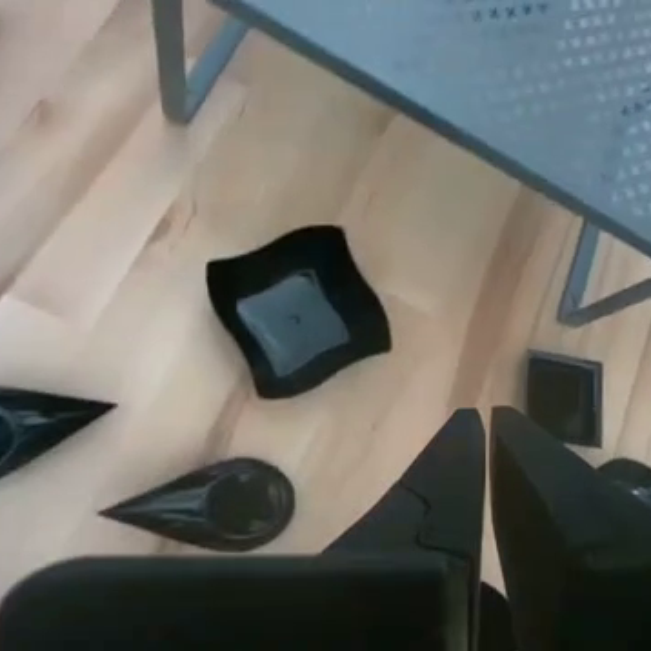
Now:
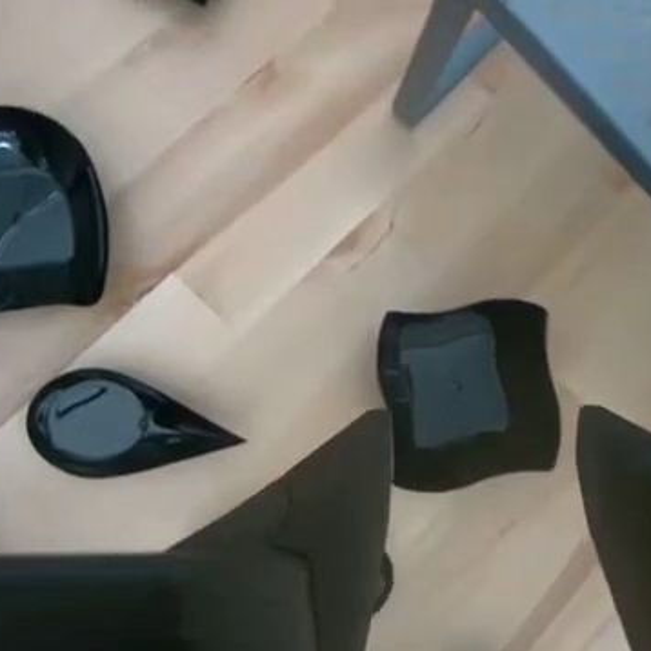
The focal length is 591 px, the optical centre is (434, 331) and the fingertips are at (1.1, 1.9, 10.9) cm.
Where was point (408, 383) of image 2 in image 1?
[253, 327]
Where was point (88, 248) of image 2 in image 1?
out of view
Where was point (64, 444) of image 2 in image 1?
out of view
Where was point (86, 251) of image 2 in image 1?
out of view
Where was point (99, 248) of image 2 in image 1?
out of view
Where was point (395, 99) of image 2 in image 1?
[162, 107]
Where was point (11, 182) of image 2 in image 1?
out of view
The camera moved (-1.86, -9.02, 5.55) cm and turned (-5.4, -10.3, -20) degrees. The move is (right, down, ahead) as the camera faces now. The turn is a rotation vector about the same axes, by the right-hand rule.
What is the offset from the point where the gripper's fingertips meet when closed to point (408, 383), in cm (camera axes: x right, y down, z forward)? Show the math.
In image 1: (253, 327)
Lens distortion: small
Without the rotation = (253, 327) rotated by (5.4, 10.3, 20) degrees = (382, 231)
Disparity in y = 231 - 383 = -152 px
Pixels from centre = 231 - 331 = -100 px
Depth = (focal length × move down - pixels from centre × move ahead) / disparity = (591 × (-9.02) - (-100) × 5.55) / (-152) = (-5330.82 - (-555)) / (-152) = -4775.82 / (-152) = 31.4 cm
Right of the camera = (x - centre x) × depth / focal length = (408 - 434) × 31.4 / 591 = -1.4 cm
Down from the camera = (y - centre y) × depth / focal length = (383 - 331) × 31.4 / 591 = 2.8 cm
Offset = (right, down, depth) - fingertips = (-1.4, 2.8, 31.4) - (1.1, 1.9, 10.9) = (-2.5, 0.9, 20.5) cm
Between the fingers? no
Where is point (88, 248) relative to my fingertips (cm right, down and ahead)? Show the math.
In image 1: out of view, so can't triangulate
Depth by eye ≈ 26.5 cm
Right of the camera ≈ -15.7 cm
Down from the camera ≈ -3.8 cm
Offset = (right, down, depth) - fingertips = (-15.7, -3.8, 26.5) - (1.1, 1.9, 10.9) = (-16.8, -5.7, 15.6) cm
Between the fingers? no
